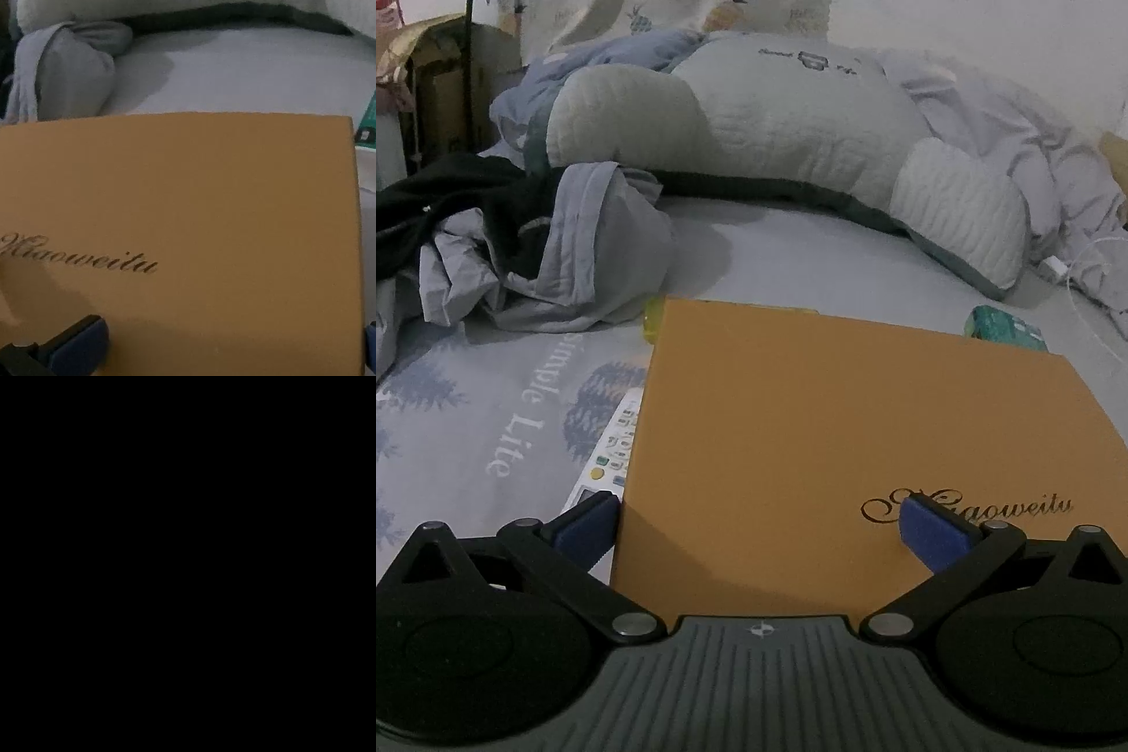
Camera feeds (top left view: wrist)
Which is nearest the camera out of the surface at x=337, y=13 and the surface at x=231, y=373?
surface at x=231, y=373
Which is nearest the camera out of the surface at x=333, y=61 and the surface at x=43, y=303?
surface at x=43, y=303
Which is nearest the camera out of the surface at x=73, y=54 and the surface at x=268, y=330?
surface at x=268, y=330
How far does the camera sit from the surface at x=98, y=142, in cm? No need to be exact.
24
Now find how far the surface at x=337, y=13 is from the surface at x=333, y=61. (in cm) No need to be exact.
9
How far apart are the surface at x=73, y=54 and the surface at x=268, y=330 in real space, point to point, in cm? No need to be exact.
51
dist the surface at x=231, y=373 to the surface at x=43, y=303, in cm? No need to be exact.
8
